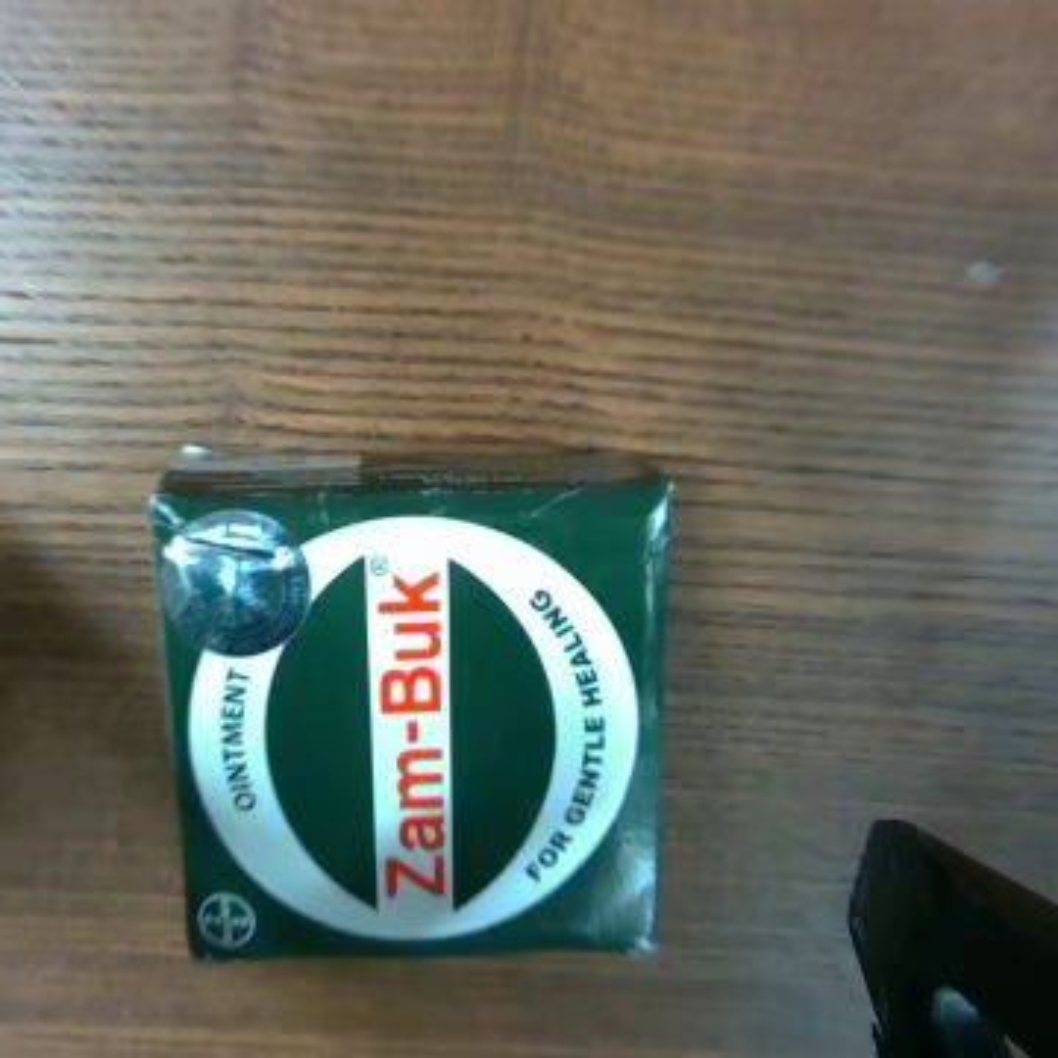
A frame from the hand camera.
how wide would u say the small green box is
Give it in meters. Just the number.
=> 0.060
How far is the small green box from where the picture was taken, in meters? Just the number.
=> 0.114
